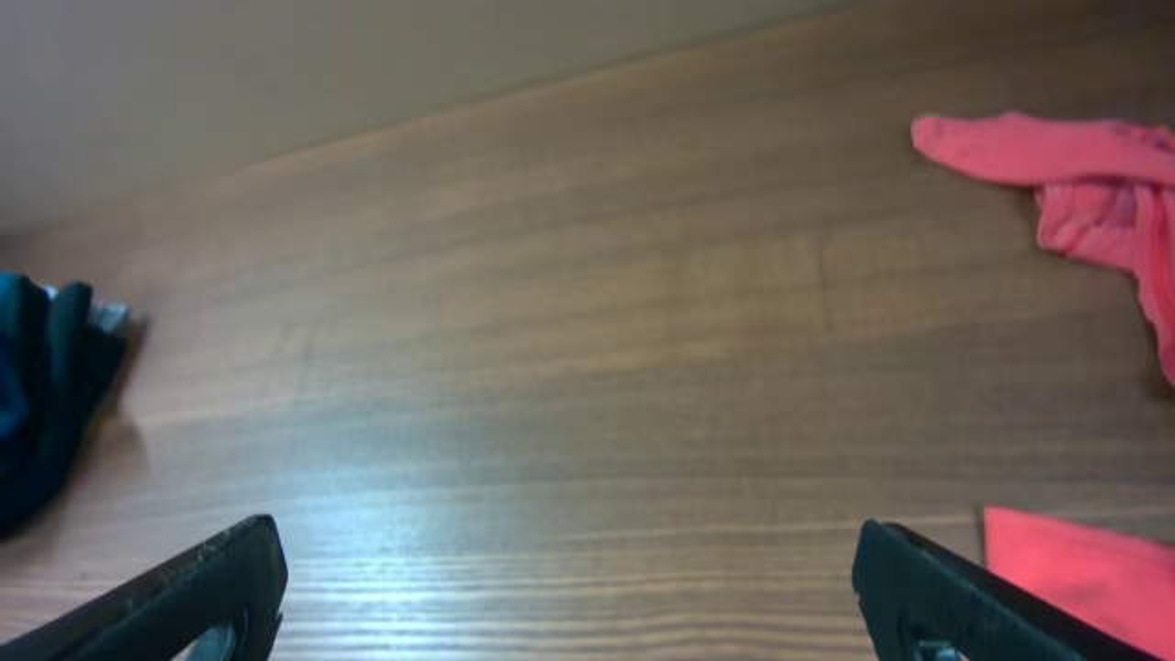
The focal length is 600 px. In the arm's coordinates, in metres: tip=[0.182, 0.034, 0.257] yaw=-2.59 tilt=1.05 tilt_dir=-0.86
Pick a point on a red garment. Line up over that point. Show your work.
Red garment: pixel (1098, 571)
Where the gripper would land: below the picture
Gap right in the picture ≈ 0.185 m
Gap up in the picture ≈ 0.043 m
Picture right, in the arm's axes = (cos(yaw), sin(yaw)) = (cos(-2.59), sin(-2.59)) = (-0.852, -0.524)
Picture up, in the arm's axes = (-sin(yaw), cos(yaw)) = (0.524, -0.852)
Move = gap right × picture right + gap up × picture up = 0.185 × (-0.852, -0.524) + 0.043 × (0.524, -0.852) = (-0.135, -0.134) m
New position = tip + move = (0.182, 0.034) + (-0.135, -0.134) = (0.047, -0.100) m
Length of the move = √((-0.135)² + (-0.134)²) = 0.190 m
Already lined up (within 0.02 m)? 0.190 ≥ 0.02, so no
